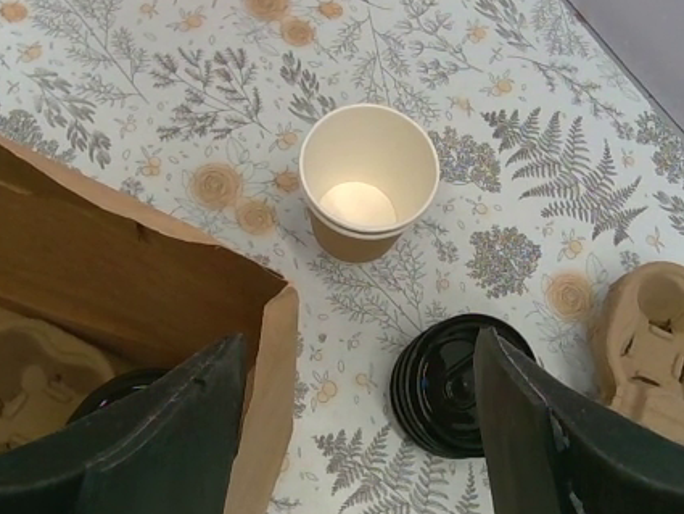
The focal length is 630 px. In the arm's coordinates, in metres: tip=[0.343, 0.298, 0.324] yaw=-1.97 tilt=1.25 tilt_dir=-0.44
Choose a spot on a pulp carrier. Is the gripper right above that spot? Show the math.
Pulp carrier: pixel (675, 350)
Going straight down, the gripper lands at: (315, 460)
Gap right in the image ~ 0.260 m
Gap up in the image ~ 0.077 m
Image right, in the arm's axes = (cos(yaw), sin(yaw)) = (cos(-1.97), sin(-1.97)) = (-0.389, -0.921)
Image up, in the arm's axes = (-sin(yaw), cos(yaw)) = (0.921, -0.389)
Move = gap right * image right + gap up * image up = 0.260 * (-0.389, -0.921) + 0.077 * (0.921, -0.389) = (-0.030, -0.269) m
New position = tip + move = (0.343, 0.298) + (-0.030, -0.269) = (0.313, 0.029) m
Distance to move = sqrt((-0.030)**2 + (-0.269)**2) = 0.271 m
Lined up (within 0.02 m)? 0.271 >= 0.02, so no
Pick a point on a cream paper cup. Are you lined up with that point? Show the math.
Cream paper cup: pixel (369, 181)
Going straight down, the gripper lands at: (315, 460)
Gap right in the image ~ 0.032 m
Gap up in the image ~ 0.197 m
Image right, in the arm's axes = (cos(yaw), sin(yaw)) = (cos(-1.97), sin(-1.97)) = (-0.389, -0.921)
Image up, in the arm's axes = (-sin(yaw), cos(yaw)) = (0.921, -0.389)
Move = gap right * image right + gap up * image up = 0.032 * (-0.389, -0.921) + 0.197 * (0.921, -0.389) = (0.169, -0.106) m
New position = tip + move = (0.343, 0.298) + (0.169, -0.106) = (0.512, 0.192) m
Distance to move = sqrt(0.169**2 + (-0.106)**2) = 0.199 m
Lined up (within 0.02 m)? 0.199 >= 0.02, so no
